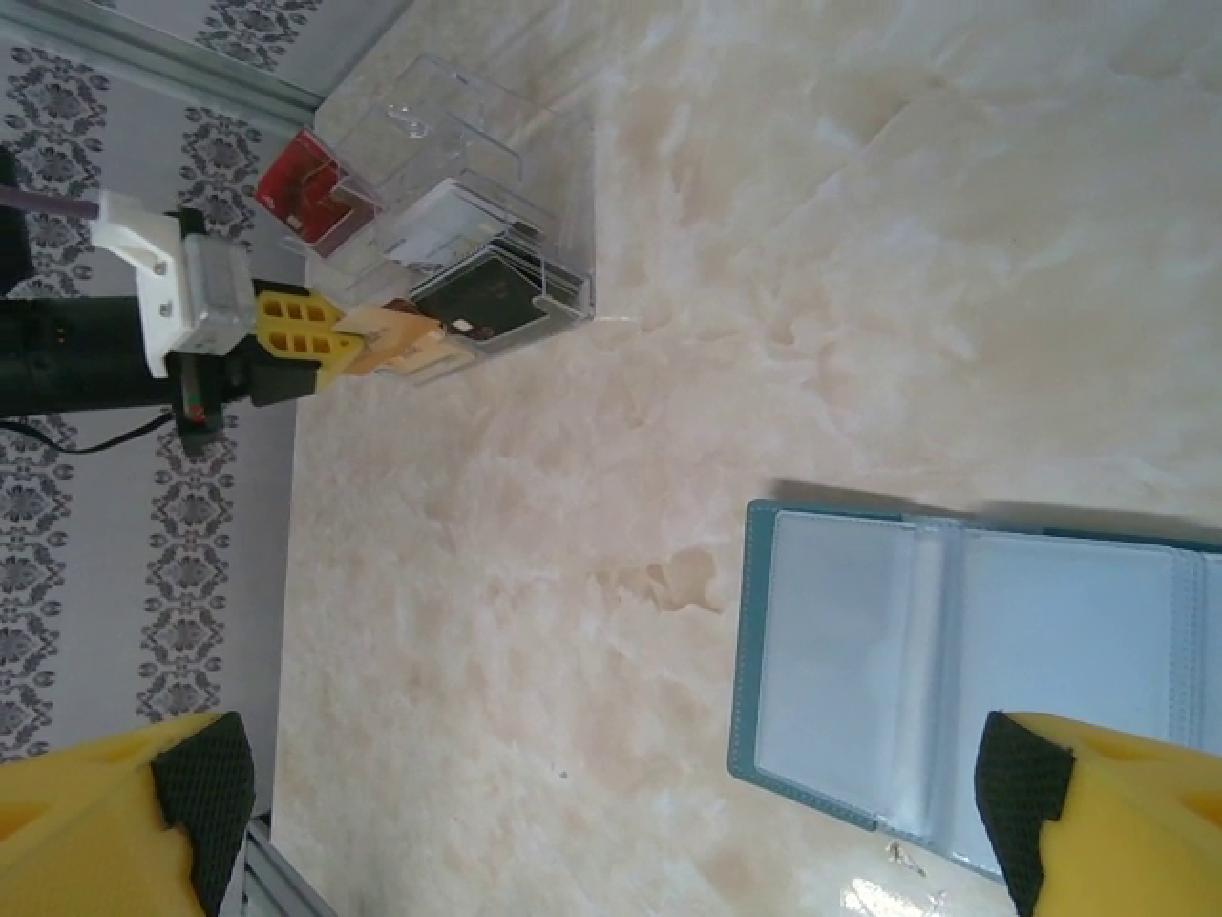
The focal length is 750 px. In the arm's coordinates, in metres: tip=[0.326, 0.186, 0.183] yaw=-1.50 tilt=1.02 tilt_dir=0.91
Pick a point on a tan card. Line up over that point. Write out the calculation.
Tan card: pixel (411, 342)
Going straight down, the gripper lands at: (1088, 659)
Gap right in the image: about -0.336 m
Gap up in the image: about 0.164 m
Image right, in the arm's axes = (cos(yaw), sin(yaw)) = (cos(-1.50), sin(-1.50)) = (0.071, -0.997)
Image up, in the arm's axes = (-sin(yaw), cos(yaw)) = (0.997, 0.071)
Move = gap right * image right + gap up * image up = -0.336 * (0.071, -0.997) + 0.164 * (0.997, 0.071) = (0.140, 0.347) m
Target = tip + move = (0.326, 0.186) + (0.140, 0.347) = (0.466, 0.533) m
Length of the move = sqrt(0.140^2 + 0.347^2) = 0.374 m
Lined up already (within 0.02 m)? 0.374 >= 0.02, so no
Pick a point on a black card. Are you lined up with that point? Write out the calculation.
Black card: pixel (493, 293)
Going straight down, the gripper lands at: (1088, 659)
Gap right in the image: about -0.243 m
Gap up in the image: about 0.167 m
Image right, in the arm's axes = (cos(yaw), sin(yaw)) = (cos(-1.50), sin(-1.50)) = (0.071, -0.997)
Image up, in the arm's axes = (-sin(yaw), cos(yaw)) = (0.997, 0.071)
Move = gap right * image right + gap up * image up = -0.243 * (0.071, -0.997) + 0.167 * (0.997, 0.071) = (0.149, 0.254) m
Target = tip + move = (0.326, 0.186) + (0.149, 0.254) = (0.475, 0.440) m
Length of the move = sqrt(0.149^2 + 0.254^2) = 0.294 m
Lined up (within 0.02 m)? 0.294 >= 0.02, so no
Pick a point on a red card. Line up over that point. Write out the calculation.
Red card: pixel (306, 182)
Going straight down, the gripper lands at: (1088, 659)
Gap right in the image: about -0.323 m
Gap up in the image: about 0.237 m
Image right, in the arm's axes = (cos(yaw), sin(yaw)) = (cos(-1.50), sin(-1.50)) = (0.071, -0.997)
Image up, in the arm's axes = (-sin(yaw), cos(yaw)) = (0.997, 0.071)
Move = gap right * image right + gap up * image up = -0.323 * (0.071, -0.997) + 0.237 * (0.997, 0.071) = (0.213, 0.339) m
Target = tip + move = (0.326, 0.186) + (0.213, 0.339) = (0.539, 0.525) m
Length of the move = sqrt(0.213^2 + 0.339^2) = 0.400 m
Lined up already (within 0.02 m)? 0.400 >= 0.02, so no
